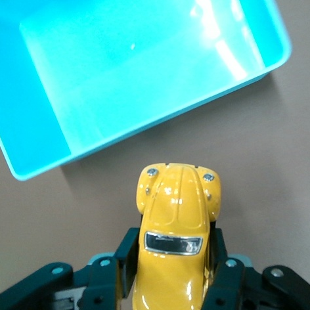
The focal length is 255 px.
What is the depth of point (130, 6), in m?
0.343
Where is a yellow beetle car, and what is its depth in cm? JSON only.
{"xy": [175, 247], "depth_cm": 13.0}
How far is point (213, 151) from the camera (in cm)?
34.4
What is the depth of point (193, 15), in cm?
32.9
